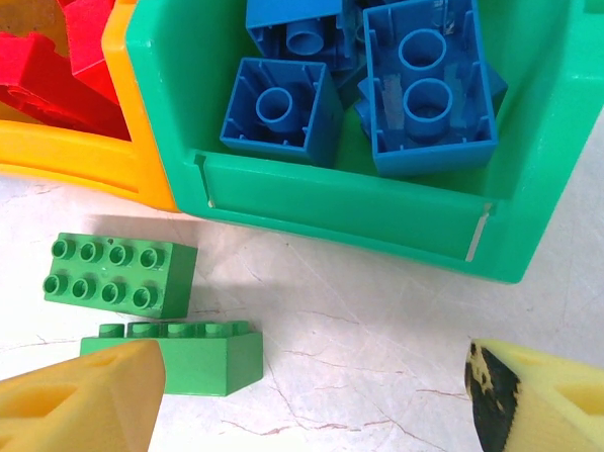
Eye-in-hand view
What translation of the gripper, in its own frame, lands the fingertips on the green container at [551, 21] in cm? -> Estimate: 5.8cm right, 7.1cm up and 3.9cm forward.
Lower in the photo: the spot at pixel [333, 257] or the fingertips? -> The fingertips are lower in the photo.
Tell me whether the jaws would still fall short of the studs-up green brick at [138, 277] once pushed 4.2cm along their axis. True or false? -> True.
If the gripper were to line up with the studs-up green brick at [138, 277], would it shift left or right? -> The studs-up green brick at [138, 277]? left.
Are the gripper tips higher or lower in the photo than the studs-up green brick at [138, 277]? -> The gripper tips are lower in the photo.
